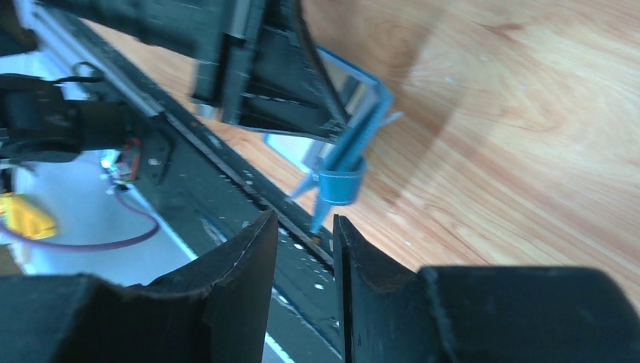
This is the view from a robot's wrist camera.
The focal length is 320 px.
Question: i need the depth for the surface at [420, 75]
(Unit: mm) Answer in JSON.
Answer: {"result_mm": 240}

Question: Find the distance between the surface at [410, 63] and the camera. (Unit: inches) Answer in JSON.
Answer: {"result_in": 9.5}

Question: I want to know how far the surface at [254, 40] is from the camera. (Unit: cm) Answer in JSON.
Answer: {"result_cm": 16.5}

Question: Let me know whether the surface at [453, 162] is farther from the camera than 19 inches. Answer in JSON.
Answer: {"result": false}

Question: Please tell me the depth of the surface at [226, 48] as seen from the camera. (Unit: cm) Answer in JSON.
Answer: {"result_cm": 17.1}

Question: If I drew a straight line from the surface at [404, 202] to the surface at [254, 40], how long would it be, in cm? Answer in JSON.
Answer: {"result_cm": 16.6}

